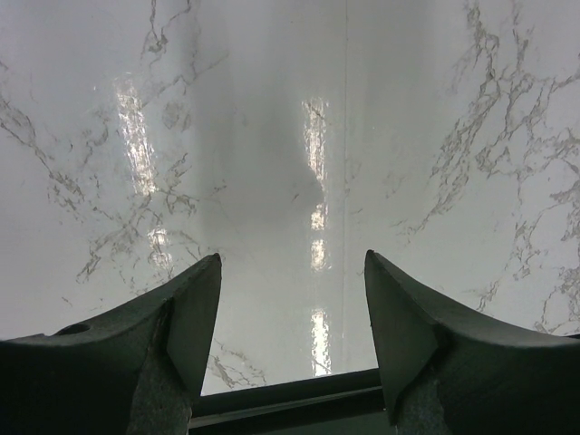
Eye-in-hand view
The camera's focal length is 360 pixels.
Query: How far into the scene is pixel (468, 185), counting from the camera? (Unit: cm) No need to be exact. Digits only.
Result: 20
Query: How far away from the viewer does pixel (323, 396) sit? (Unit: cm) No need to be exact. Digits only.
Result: 24
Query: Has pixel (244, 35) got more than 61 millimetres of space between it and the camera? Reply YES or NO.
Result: YES
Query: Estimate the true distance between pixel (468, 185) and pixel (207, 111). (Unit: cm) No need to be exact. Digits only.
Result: 14
